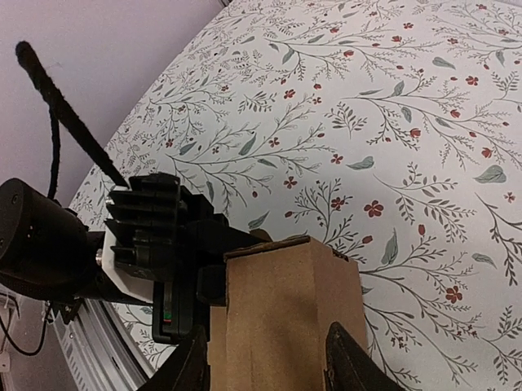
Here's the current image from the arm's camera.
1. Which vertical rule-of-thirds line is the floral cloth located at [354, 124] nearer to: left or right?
Right
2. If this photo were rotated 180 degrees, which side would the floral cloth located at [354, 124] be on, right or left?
Left
